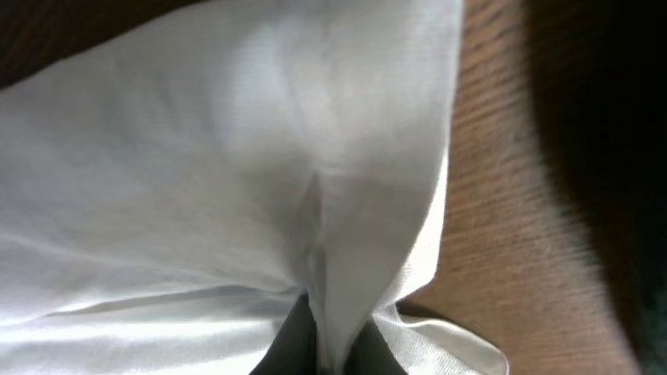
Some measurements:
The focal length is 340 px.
<question>How far off is pixel (196,310) from whoever took this picture, in cm? Roughly is fine. Answer in JSON.</question>
<answer>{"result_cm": 11}</answer>
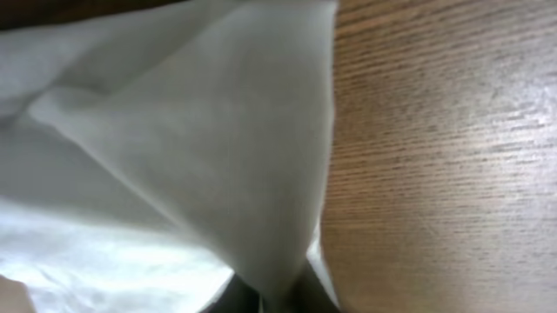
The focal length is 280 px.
<question>How far off is pixel (69,279) from whoever took this picture, in cm? Roughly is fine. Answer in JSON.</question>
<answer>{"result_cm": 16}</answer>
